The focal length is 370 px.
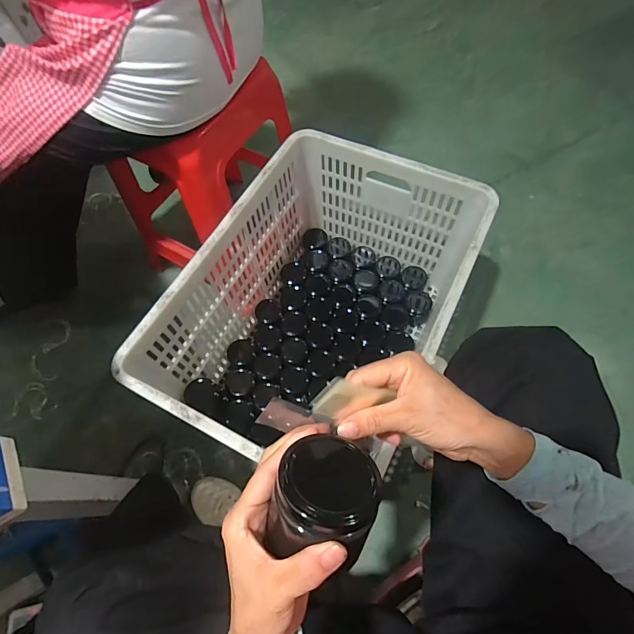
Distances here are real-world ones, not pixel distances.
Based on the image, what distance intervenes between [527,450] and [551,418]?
15.9 cm

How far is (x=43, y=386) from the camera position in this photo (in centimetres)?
87.9

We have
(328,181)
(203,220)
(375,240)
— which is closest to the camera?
(203,220)

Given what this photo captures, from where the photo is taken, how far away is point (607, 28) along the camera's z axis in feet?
4.190

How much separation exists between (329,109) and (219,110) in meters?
0.850

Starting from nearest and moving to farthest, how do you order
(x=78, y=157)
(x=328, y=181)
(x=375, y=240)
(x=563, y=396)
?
(x=563, y=396), (x=78, y=157), (x=328, y=181), (x=375, y=240)

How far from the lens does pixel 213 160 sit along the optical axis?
25.31 inches

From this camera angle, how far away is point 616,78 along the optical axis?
1252 millimetres

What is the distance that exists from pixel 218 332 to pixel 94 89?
46.6 centimetres

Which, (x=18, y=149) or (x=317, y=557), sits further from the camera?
(x=18, y=149)

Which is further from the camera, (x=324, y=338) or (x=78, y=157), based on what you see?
(x=324, y=338)

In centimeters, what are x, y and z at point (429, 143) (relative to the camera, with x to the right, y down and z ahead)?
(37.0, -57.0, 122.2)

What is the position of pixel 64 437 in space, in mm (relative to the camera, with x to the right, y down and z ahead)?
(-568, 270, 836)

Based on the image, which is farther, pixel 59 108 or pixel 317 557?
pixel 59 108

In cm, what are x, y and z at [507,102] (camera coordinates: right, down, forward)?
(61.6, -69.5, 120.5)

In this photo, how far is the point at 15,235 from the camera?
0.702m

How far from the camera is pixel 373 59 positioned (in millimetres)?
1366

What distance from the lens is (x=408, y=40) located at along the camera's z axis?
1405mm

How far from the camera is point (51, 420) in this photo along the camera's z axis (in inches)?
33.53

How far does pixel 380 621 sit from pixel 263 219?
2.210ft

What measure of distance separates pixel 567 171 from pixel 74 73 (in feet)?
4.031

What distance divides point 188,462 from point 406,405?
2.221ft

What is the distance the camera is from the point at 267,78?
690 mm
